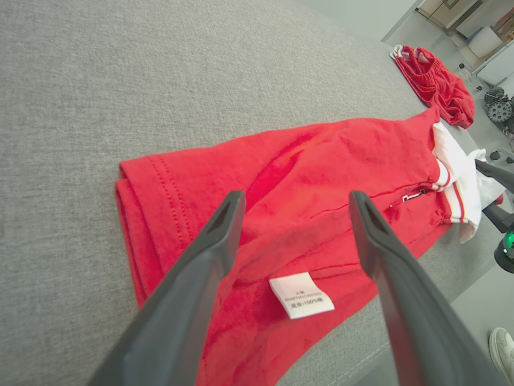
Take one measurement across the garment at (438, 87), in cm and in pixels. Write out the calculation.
Physical size: about 19.7 cm
Opposite edges: (394, 47), (473, 119)
Size in the image = sqrt((473 - 394)^2 + (119 - 47)^2) = 107 px
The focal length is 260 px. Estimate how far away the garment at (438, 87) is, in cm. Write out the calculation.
Distance = focal length * physical size / size in the image = 260 * 19.7 / 107 = 47.9 cm
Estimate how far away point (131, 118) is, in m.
0.145
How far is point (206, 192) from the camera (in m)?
0.134
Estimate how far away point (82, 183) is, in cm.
12.1
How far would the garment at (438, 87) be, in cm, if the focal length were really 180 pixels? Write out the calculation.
Distance = focal length * physical size / size in the image = 180 * 19.7 / 107 = 33.1 cm
